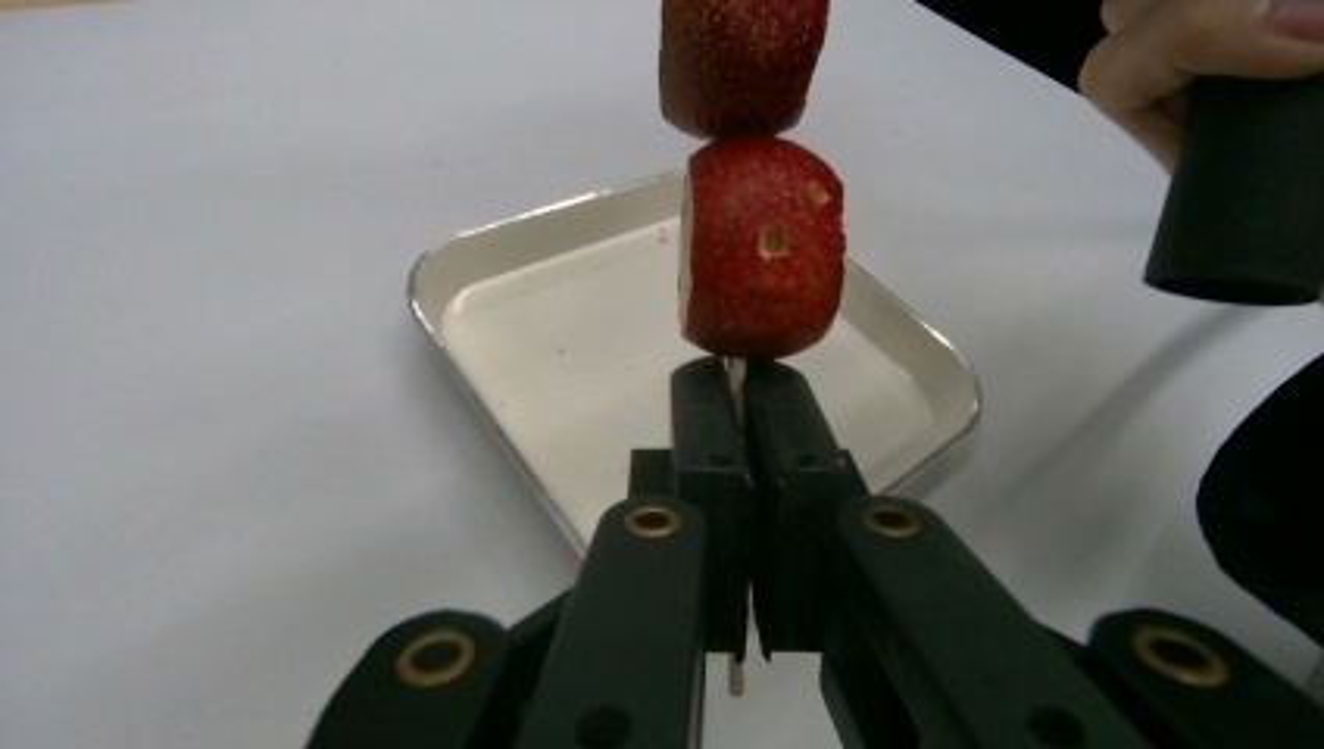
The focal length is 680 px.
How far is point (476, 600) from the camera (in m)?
0.17
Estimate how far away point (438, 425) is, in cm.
20.1
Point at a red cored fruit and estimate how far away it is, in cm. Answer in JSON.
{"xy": [760, 210], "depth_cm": 8.7}
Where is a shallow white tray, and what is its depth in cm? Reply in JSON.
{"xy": [538, 291], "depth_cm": 24.1}
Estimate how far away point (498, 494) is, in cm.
19.0
